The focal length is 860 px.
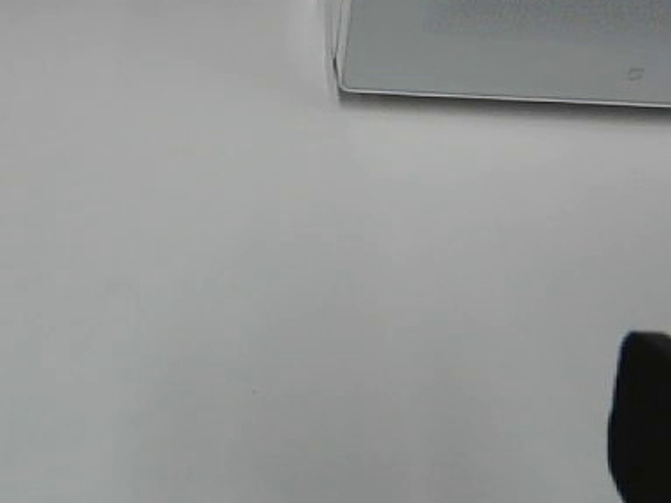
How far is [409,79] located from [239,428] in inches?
8.70

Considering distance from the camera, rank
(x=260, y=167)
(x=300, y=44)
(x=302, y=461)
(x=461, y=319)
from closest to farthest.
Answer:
(x=302, y=461), (x=461, y=319), (x=260, y=167), (x=300, y=44)

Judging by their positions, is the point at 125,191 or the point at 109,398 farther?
the point at 125,191

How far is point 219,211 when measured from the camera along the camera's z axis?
45.1cm

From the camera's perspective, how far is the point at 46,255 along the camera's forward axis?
0.424 m

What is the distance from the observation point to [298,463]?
1.200 ft

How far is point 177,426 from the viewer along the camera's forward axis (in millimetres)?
372

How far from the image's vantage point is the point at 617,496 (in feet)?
1.208

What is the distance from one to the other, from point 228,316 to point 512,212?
0.525 feet

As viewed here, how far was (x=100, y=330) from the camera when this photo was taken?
399mm

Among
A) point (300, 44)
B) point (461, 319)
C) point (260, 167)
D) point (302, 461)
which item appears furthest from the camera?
point (300, 44)

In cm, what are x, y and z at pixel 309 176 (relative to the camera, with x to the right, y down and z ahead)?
(-1.4, -4.1, 47.0)

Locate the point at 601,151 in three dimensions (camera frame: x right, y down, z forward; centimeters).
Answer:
(14.8, -5.6, 49.2)

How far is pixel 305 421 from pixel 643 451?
26.8cm

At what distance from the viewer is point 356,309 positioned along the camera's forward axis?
0.417 meters

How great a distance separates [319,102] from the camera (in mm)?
509

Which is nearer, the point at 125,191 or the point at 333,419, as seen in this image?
the point at 333,419

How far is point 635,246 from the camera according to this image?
17.77 inches

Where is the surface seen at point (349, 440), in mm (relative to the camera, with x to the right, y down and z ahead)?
(5, 79, 374)

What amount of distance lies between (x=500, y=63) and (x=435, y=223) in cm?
10.4

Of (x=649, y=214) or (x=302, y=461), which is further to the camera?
(x=649, y=214)

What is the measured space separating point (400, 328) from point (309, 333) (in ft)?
0.141

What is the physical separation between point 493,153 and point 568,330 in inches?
4.61
